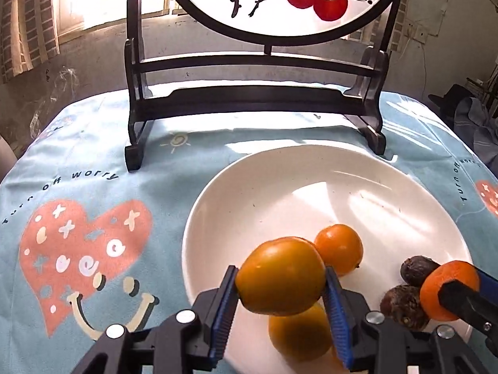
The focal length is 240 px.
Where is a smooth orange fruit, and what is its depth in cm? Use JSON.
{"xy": [339, 246], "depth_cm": 17.0}
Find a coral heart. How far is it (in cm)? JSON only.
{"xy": [78, 253], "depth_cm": 15.6}
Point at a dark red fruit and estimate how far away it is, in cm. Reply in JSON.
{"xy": [331, 3], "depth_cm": 21.5}
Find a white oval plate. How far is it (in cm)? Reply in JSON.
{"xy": [298, 191], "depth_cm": 25.0}
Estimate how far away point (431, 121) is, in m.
0.46
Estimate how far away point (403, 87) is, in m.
0.96
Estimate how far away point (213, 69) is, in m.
0.81
